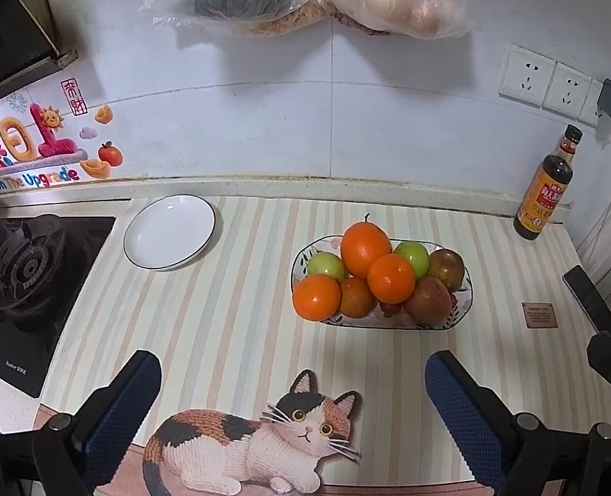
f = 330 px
Q: How far away does the surface at (236,411) sit from the point where this was shot? No need to be exact.
A: 15in
Q: quick check: the surface at (112,31) or the surface at (410,223) closer to cam?
A: The surface at (112,31)
Q: Let me check the distance from the surface at (231,106) to the surface at (112,31). No need to be exact.
A: 10in
Q: quick q: the surface at (543,300) farther from cam than the surface at (552,238)? True or false?
A: False
Q: How far away does the surface at (118,110) sit from the point where this was shot? No need to be exact.
A: 19in
Q: The surface at (231,106) — depth? No need to be exact.
A: 19in
